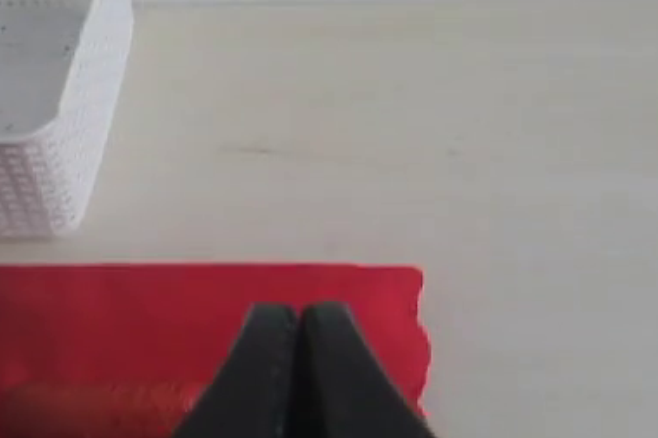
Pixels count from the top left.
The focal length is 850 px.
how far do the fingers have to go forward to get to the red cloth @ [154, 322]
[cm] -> approx. 24.6 centimeters
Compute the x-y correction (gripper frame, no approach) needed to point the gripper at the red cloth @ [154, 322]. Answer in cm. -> left 6.3 centimeters, down 15.3 centimeters
